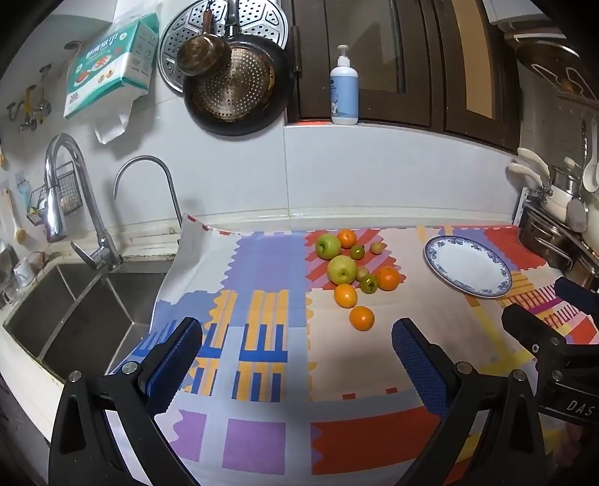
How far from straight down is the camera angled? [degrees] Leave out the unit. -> 60
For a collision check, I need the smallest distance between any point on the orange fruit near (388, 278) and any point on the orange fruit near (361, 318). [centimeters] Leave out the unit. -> 7
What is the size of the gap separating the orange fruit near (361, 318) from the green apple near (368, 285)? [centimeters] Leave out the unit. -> 6
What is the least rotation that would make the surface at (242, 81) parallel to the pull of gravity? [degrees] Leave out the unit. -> 4
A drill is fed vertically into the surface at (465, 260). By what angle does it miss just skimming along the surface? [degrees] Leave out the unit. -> 88
